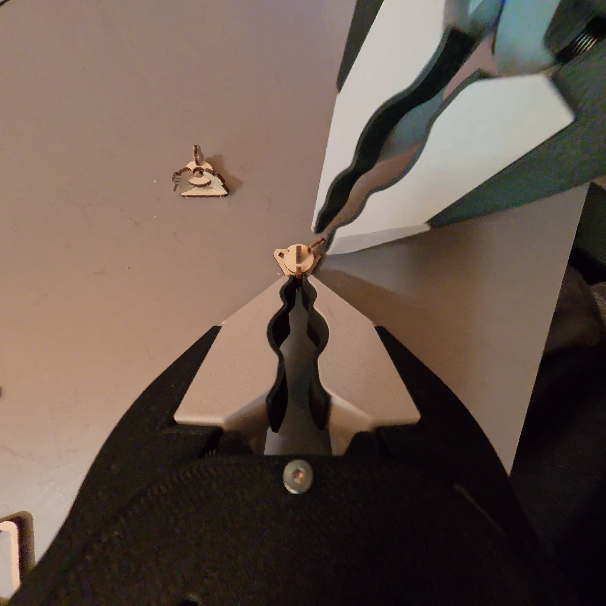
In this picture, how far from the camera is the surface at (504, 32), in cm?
Approximately 7.9 cm.

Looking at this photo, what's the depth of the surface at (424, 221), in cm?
It's roughly 9.1 cm from the lens.

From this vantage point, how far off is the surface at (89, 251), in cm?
Roughly 14.6 cm from the viewpoint.

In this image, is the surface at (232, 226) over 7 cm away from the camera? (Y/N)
Y

